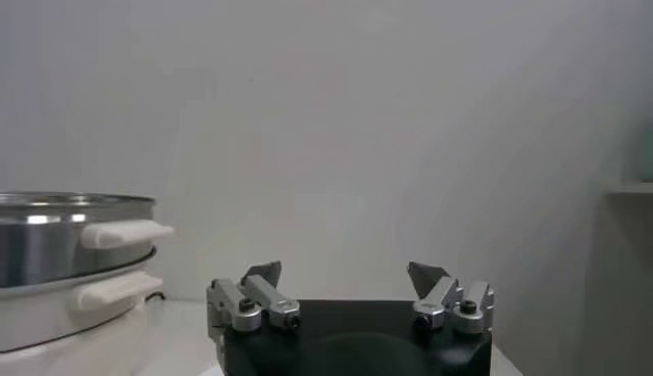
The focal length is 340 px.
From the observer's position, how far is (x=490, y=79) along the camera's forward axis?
66.6 cm

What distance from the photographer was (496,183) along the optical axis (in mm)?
669

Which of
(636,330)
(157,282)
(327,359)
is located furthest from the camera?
(636,330)

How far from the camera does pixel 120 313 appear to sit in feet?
1.245

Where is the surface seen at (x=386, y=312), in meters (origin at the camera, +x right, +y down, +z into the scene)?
(0.026, 0.056, 0.159)

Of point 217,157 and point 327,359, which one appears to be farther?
point 217,157

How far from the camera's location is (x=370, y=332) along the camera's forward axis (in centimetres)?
14.1

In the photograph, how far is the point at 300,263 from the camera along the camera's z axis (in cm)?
68.4

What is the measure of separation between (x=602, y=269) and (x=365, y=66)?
0.617m

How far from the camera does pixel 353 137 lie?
681mm

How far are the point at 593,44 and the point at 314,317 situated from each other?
801 millimetres

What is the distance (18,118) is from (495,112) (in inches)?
39.29

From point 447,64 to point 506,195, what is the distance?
285 millimetres

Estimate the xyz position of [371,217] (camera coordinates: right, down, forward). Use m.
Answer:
(0.083, 0.050, 0.679)

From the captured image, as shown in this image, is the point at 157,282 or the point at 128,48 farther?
the point at 128,48

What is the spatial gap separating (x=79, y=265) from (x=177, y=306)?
0.361 meters

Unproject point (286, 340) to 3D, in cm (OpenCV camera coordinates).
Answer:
(-1.8, 6.0, 13.5)

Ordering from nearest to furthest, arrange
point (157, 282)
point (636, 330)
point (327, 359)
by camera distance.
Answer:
point (327, 359) < point (157, 282) < point (636, 330)

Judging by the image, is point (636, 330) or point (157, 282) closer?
point (157, 282)

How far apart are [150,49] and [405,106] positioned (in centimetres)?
54.3

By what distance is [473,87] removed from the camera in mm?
668

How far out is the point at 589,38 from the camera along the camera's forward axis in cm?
65.5

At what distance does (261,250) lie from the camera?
68.9 cm
